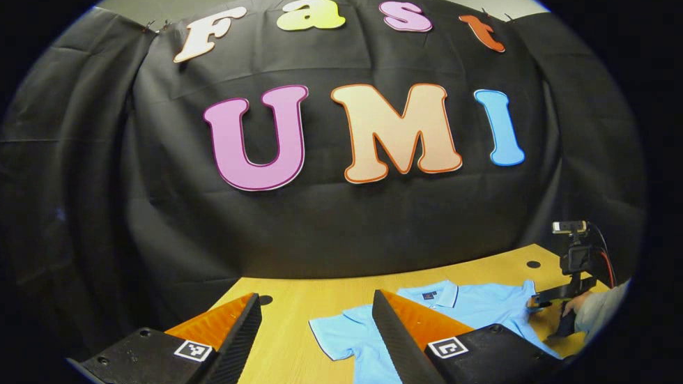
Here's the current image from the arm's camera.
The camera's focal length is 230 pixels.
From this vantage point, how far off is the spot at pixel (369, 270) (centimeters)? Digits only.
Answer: 61.6
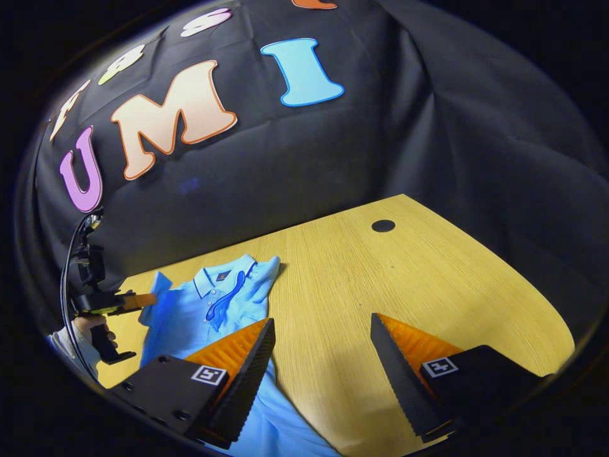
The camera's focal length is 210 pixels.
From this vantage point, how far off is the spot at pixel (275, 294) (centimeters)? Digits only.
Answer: 34.1
